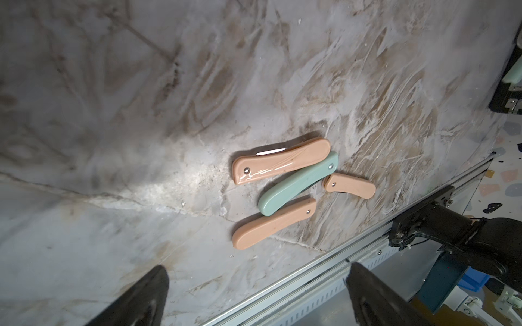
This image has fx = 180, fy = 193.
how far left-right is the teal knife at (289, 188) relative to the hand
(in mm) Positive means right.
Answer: 30
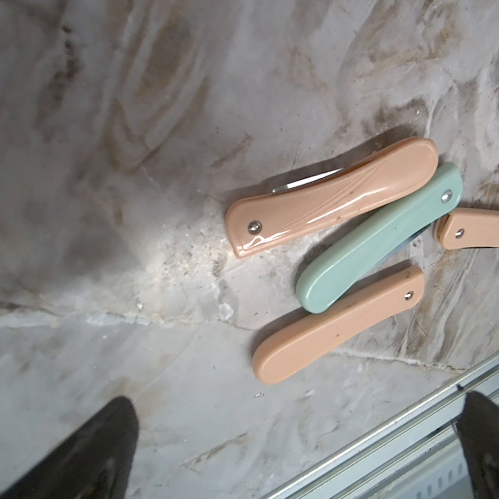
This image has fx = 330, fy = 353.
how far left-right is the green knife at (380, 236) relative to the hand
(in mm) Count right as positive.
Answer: 39
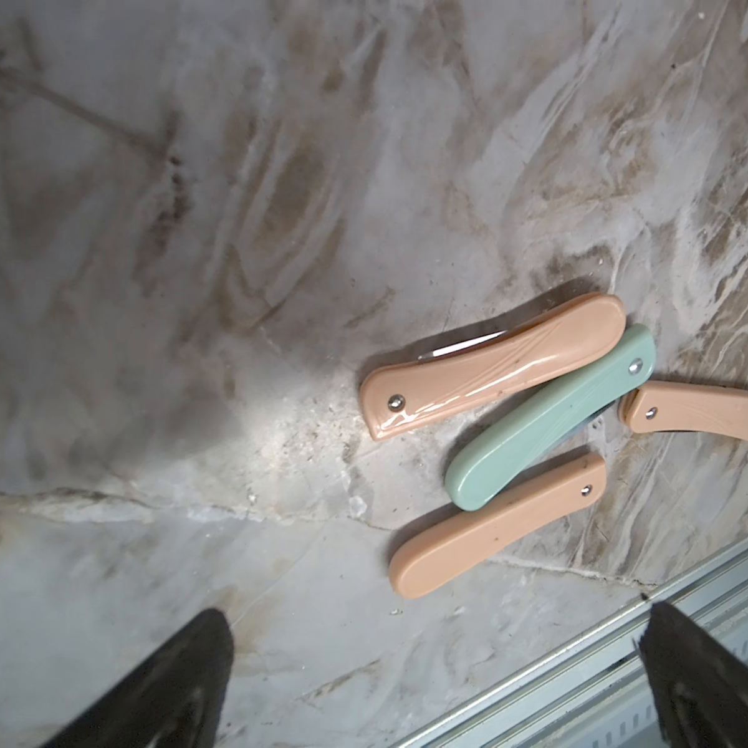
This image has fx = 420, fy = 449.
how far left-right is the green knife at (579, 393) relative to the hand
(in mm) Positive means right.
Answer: 54
